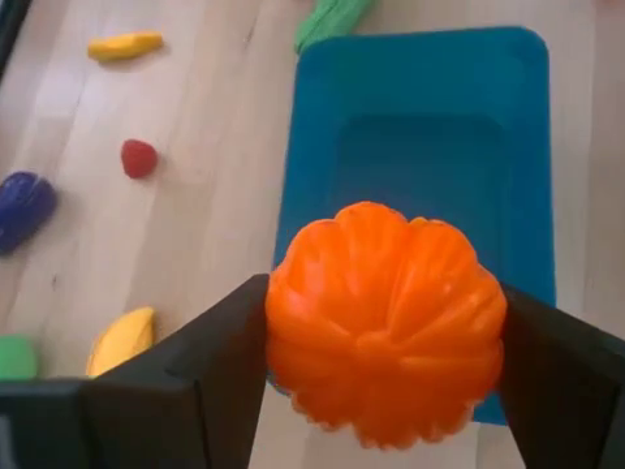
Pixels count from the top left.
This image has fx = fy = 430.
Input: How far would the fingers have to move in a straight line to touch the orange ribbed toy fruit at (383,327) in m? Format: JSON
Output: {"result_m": 0.026}
